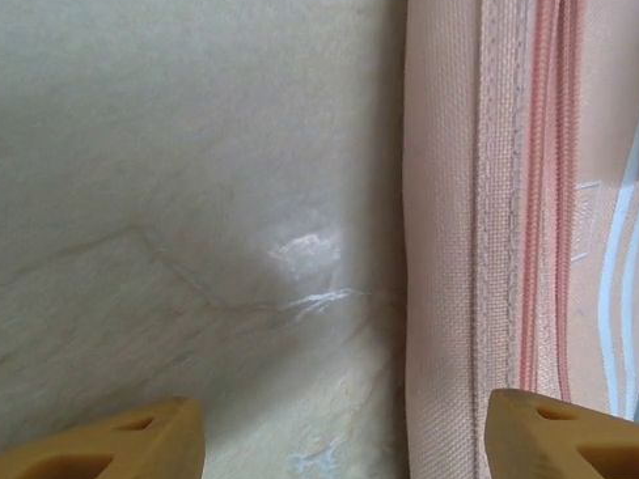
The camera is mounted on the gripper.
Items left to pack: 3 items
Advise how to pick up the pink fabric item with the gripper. Pinch a fold of the fabric gently and keep the jaws from snagging the zipper.
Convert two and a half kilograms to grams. 2,500 grams
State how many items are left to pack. There are 3 items left to pack.
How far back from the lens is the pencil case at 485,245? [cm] 11.0 centimetres.
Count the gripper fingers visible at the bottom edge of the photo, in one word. Two
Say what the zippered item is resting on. a marble-patterned surface
